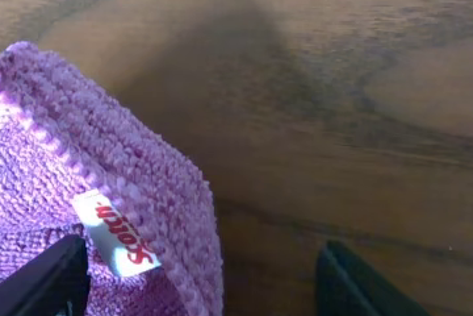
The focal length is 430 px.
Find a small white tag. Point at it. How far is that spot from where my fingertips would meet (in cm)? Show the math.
Where the fingertips would meet: pixel (201, 272), depth: about 9.5 cm
Small white tag: pixel (129, 257), depth: about 9.1 cm
Forward = object depth - fingertip depth = 9.1 - 9.5 = -0.4 cm
Right of the fingertips: about -1.5 cm
Down from the fingertips: about -0.4 cm
Total distance = sqrt(forward^2 + right^2 + down^2) = sqrt((-0.4)^2 + (-1.5)^2 + (-0.4)^2) = 1.6 cm
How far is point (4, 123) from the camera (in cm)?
9.0
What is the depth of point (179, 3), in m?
0.129
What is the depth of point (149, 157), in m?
0.079
